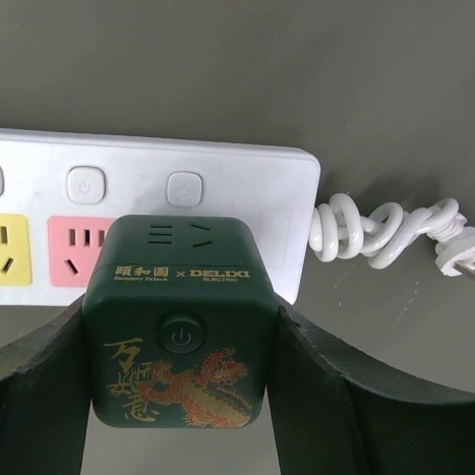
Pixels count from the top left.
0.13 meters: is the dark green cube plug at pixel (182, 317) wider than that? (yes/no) no
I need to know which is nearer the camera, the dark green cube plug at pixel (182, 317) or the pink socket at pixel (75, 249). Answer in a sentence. Of the dark green cube plug at pixel (182, 317) and the pink socket at pixel (75, 249), the camera is closer to the dark green cube plug.
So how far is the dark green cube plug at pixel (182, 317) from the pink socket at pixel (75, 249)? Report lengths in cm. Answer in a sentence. From the dark green cube plug at pixel (182, 317) to the pink socket at pixel (75, 249) it is 8.1 centimeters.
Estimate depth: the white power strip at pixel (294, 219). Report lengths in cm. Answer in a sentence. Looking through the camera, the white power strip at pixel (294, 219) is about 18.5 centimeters away.
